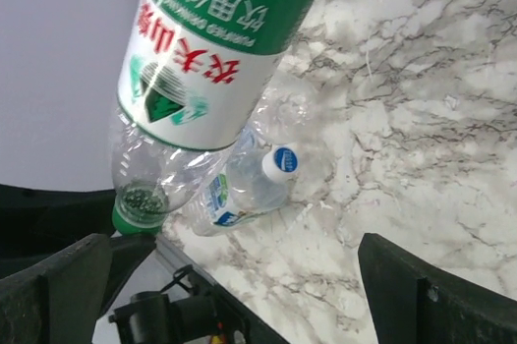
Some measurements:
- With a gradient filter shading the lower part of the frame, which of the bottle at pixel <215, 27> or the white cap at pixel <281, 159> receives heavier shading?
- the white cap
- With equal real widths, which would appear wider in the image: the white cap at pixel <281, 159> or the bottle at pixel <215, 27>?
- the bottle
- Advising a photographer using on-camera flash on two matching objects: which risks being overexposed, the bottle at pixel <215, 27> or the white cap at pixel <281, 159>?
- the bottle
